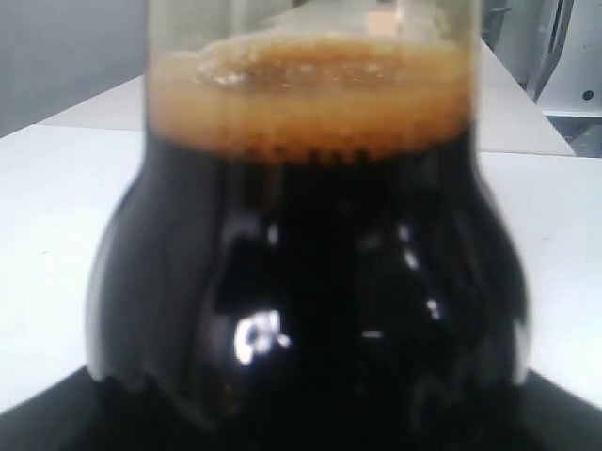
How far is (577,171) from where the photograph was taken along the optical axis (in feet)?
1.514

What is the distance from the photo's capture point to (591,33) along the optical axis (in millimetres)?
1764

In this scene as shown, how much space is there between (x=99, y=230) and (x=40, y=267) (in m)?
0.056

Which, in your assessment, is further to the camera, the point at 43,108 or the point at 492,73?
the point at 43,108

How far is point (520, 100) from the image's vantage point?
69.0cm

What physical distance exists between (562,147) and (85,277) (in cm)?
49.7

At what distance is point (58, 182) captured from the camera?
0.484 metres

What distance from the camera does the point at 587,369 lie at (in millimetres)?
240

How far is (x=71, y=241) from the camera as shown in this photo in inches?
15.00

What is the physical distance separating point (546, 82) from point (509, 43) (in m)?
0.234

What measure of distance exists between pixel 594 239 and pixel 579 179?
11.6cm

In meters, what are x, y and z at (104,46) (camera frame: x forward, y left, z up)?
(1.045, 0.435, 0.354)

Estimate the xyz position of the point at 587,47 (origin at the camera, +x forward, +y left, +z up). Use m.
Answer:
(1.785, -1.099, 0.601)

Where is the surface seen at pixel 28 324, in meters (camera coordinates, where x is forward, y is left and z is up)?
(0.294, 0.170, -0.075)

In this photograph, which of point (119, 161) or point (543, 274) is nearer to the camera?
point (543, 274)

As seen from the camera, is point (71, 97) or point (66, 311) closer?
point (66, 311)

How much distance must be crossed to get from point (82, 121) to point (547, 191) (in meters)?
0.597

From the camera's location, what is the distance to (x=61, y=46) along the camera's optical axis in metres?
0.990

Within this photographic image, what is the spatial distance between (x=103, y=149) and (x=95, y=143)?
0.108 ft

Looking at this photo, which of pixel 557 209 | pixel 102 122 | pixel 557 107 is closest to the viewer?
pixel 557 209

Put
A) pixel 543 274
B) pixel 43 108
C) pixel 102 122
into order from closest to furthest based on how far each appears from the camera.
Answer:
pixel 543 274 < pixel 102 122 < pixel 43 108

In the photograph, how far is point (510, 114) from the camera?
634 mm

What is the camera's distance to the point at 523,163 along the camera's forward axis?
488 mm
